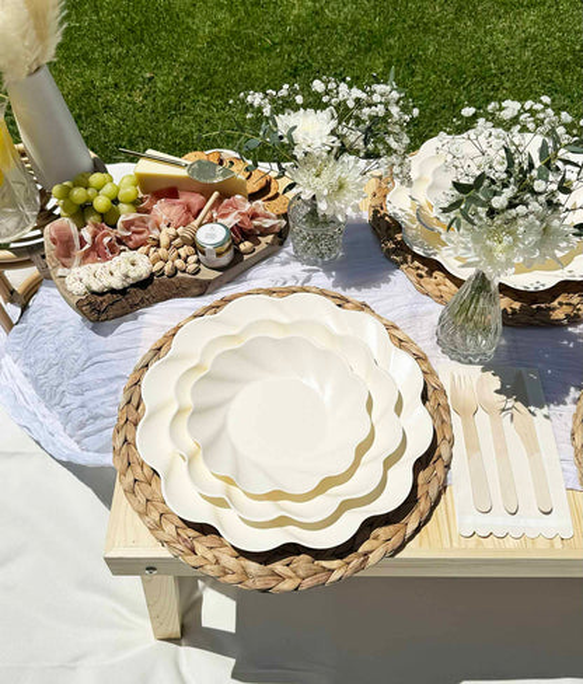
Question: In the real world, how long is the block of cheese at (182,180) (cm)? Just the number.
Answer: 13.6

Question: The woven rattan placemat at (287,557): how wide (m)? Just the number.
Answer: 0.296

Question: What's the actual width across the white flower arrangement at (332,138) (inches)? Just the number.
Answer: 6.6

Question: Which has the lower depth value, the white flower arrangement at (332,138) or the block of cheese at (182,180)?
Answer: white flower arrangement

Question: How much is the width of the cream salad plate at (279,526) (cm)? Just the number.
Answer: 27.4

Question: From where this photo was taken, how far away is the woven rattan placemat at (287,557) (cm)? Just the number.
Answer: 88.3

